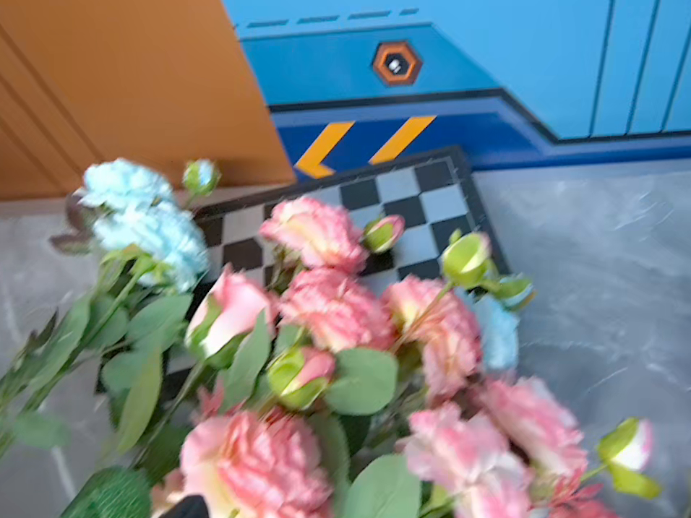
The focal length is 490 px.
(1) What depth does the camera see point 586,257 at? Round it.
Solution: 40 centimeters.
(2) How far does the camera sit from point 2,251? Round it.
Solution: 59 centimeters.
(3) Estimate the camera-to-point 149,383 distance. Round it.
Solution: 34 centimeters.
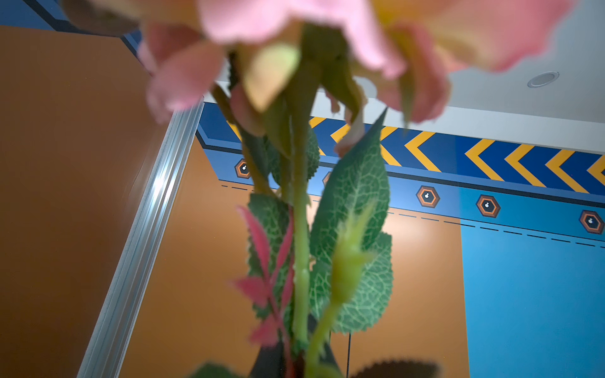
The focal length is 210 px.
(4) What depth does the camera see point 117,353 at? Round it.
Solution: 37 centimeters.
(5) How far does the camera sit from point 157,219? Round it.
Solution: 43 centimeters.
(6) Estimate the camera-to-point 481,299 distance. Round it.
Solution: 39 centimeters.
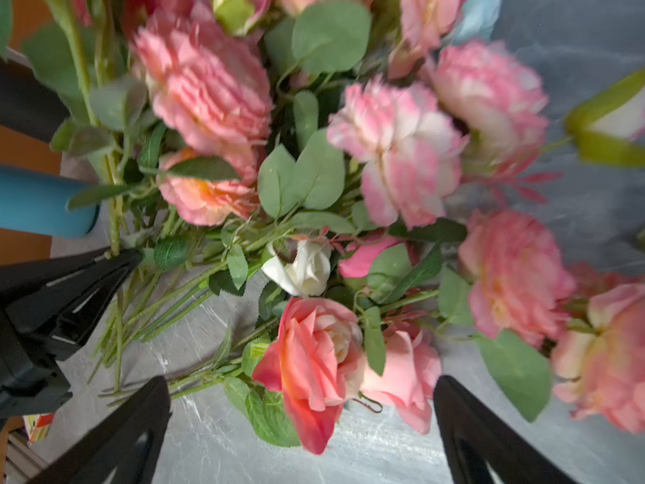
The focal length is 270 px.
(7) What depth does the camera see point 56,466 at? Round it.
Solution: 6 centimeters.
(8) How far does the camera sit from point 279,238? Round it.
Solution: 20 centimeters.
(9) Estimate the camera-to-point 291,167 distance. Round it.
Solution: 17 centimeters.
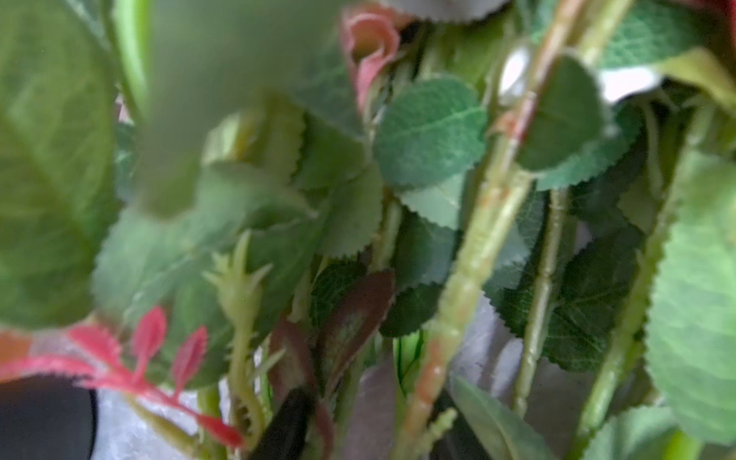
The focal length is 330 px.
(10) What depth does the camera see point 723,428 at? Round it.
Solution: 6 centimeters.
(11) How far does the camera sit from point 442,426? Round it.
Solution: 8 centimeters.
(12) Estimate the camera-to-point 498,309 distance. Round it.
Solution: 12 centimeters.
